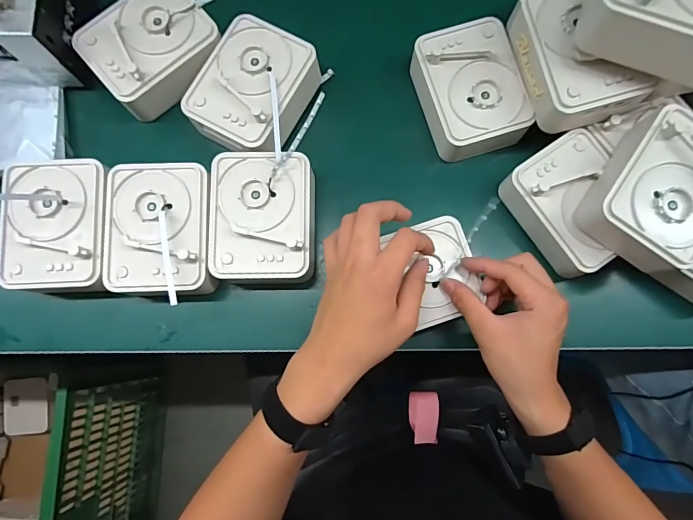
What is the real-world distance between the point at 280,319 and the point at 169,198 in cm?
16.1

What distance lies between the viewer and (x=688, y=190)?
0.334 m

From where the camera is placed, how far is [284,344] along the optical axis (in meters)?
0.412

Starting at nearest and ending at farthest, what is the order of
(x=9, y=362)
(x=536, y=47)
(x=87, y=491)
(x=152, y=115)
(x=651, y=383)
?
1. (x=536, y=47)
2. (x=152, y=115)
3. (x=651, y=383)
4. (x=87, y=491)
5. (x=9, y=362)

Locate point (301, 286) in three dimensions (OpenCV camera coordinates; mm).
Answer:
(-48, 30, 433)

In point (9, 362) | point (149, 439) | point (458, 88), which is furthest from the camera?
point (149, 439)

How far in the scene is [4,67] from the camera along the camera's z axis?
42.6 centimetres

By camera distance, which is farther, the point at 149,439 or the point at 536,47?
the point at 149,439

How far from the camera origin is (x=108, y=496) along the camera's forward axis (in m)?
0.866

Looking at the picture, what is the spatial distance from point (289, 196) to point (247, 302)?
122 mm

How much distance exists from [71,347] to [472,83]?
1.603 feet

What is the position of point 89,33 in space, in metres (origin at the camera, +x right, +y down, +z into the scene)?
(-0.262, -0.230, 0.435)

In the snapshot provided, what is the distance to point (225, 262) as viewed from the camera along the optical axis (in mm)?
389

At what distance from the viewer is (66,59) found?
0.429 meters

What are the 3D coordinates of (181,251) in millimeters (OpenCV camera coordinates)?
(-152, -7, 378)

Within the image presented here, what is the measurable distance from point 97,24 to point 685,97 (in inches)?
23.99

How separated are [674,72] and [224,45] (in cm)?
41.5

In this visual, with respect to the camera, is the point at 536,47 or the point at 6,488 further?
the point at 6,488

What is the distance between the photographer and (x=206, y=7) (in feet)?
1.443

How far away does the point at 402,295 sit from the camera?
1.081 ft

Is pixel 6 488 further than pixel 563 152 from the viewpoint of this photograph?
Yes

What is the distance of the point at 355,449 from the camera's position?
49.0cm

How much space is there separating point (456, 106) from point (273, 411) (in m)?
0.336
